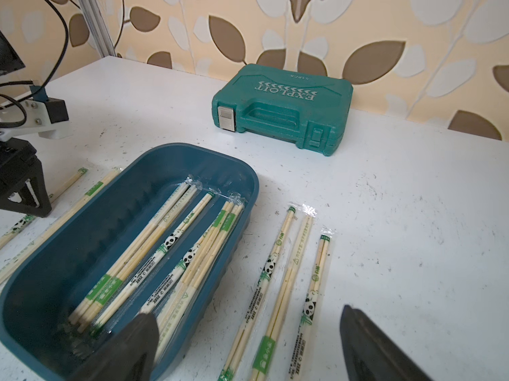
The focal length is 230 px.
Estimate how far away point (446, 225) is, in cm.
31.3
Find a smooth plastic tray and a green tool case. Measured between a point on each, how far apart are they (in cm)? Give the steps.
Smooth plastic tray: at (58, 274), depth ≈ 23.4 cm
Green tool case: at (292, 107), depth ≈ 41.2 cm
Difference in the image plane ≈ 36.1 cm
Depth difference = 41.2 - 23.4 = 17.8 cm
Total distance = sqrt(difference in the image plane^2 + depth difference^2) = sqrt(36.1^2 + 17.8^2) = 40.2 cm
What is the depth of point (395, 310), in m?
0.243
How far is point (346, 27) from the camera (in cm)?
45.8
